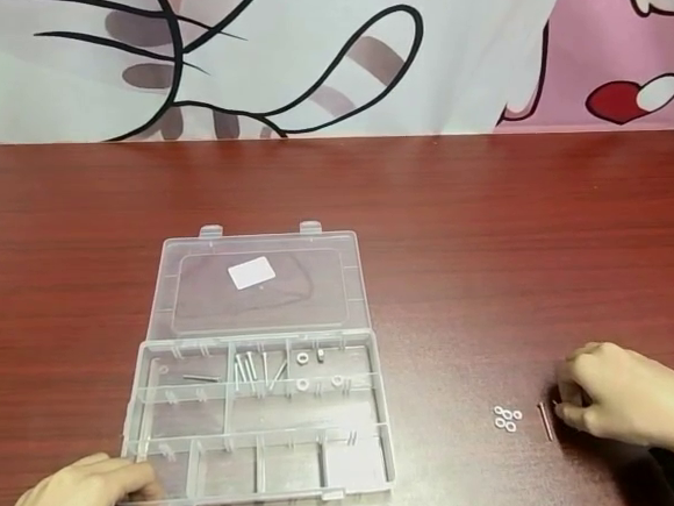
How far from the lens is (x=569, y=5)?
1.787 feet

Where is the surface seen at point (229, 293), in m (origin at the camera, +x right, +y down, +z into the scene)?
(-0.102, 0.042, 0.536)

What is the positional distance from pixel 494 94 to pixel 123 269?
468mm

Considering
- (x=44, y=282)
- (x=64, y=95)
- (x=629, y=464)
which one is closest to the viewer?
(x=629, y=464)

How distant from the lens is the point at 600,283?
565mm

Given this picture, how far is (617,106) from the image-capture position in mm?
677

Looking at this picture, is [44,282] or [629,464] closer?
[629,464]

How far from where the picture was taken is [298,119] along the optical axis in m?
0.652

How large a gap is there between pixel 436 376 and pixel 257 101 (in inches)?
14.95

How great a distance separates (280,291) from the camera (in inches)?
21.20

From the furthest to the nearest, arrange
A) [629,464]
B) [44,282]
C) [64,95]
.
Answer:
[64,95]
[44,282]
[629,464]

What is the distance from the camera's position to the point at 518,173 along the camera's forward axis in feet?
2.269

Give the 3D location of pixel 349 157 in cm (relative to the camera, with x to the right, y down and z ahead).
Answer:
(1.6, -13.5, 69.7)

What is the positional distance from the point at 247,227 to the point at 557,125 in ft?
1.396

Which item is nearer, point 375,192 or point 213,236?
point 213,236

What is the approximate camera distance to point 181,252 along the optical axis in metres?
0.560

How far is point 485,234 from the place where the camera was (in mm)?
605

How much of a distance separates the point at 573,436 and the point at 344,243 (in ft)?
0.897

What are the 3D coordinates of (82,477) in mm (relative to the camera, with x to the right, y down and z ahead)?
(-153, 148, 353)

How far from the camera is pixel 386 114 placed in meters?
0.657

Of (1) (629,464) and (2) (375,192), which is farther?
(2) (375,192)

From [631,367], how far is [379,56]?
40.3cm

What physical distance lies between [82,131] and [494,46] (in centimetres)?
48.4
